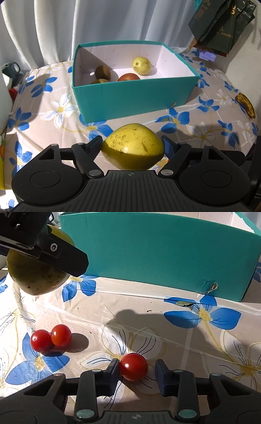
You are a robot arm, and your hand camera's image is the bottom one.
* **farther of the surface at (115, 262) and the cherry tomato @ (134, 366):** The surface at (115, 262)
* **viewer distance to the surface at (136, 264):** 238 mm
* **measured distance the surface at (139, 317) to the cherry tomato @ (134, 366):** 92 mm
* **distance from camera to the surface at (150, 344):** 186 mm
* **depth at the surface at (139, 317):** 213 mm
* **the surface at (67, 294) depth from viewpoint:** 252 mm
* **distance the surface at (67, 294) to the surface at (150, 344):** 150 mm
